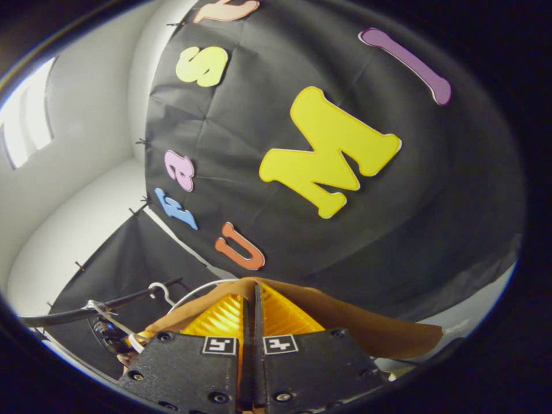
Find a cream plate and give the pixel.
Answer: The camera can't see the cream plate from here.
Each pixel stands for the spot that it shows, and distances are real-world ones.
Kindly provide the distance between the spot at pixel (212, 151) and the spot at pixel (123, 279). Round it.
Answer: Approx. 1.05 m.
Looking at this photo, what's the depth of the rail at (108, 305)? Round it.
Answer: Approx. 0.16 m.
